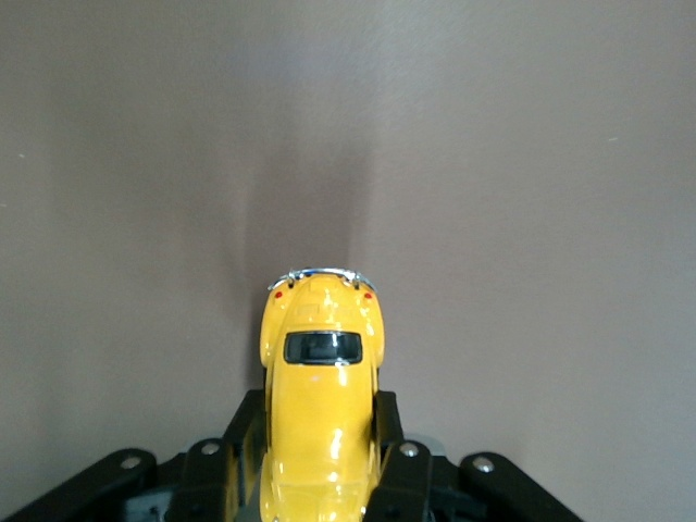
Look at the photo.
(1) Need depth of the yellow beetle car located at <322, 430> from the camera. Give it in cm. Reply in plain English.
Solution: From the lens, the yellow beetle car located at <322, 430> is about 13.6 centimeters away.
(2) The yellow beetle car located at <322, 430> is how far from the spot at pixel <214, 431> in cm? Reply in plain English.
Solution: Measured in 3D, the distance from the spot at pixel <214, 431> to the yellow beetle car located at <322, 430> is 9.8 centimeters.
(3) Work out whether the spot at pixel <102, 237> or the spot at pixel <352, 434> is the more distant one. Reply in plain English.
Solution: Ranking the spot at pixel <102, 237> and the spot at pixel <352, 434> by depth, the farther comes out as the spot at pixel <102, 237>.
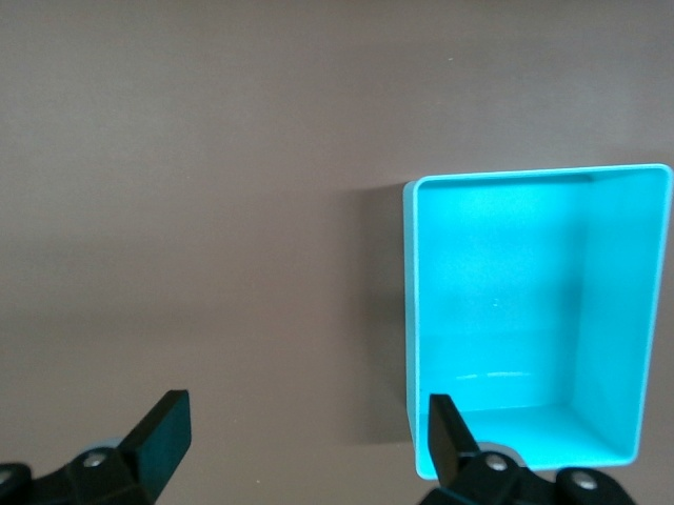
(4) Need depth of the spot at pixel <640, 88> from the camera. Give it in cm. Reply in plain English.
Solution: From the lens, the spot at pixel <640, 88> is about 44.8 centimeters away.
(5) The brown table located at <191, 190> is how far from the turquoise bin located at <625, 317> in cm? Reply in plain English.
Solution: Measured in 3D, the distance from the turquoise bin located at <625, 317> to the brown table located at <191, 190> is 49.8 centimeters.
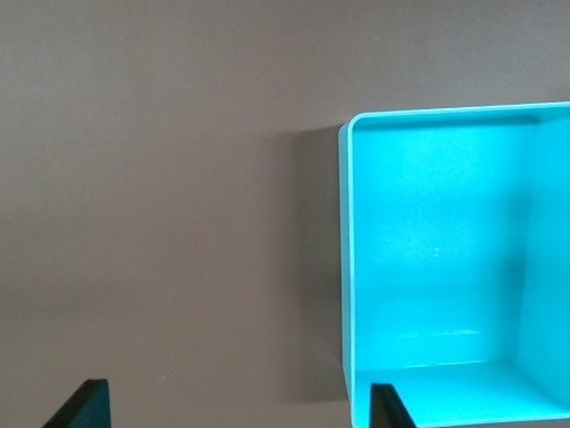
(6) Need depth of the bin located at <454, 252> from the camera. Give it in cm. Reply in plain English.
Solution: From the lens, the bin located at <454, 252> is about 52.3 centimeters away.
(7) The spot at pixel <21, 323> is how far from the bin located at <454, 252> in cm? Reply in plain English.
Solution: Measured in 3D, the distance from the bin located at <454, 252> to the spot at pixel <21, 323> is 51.4 centimeters.
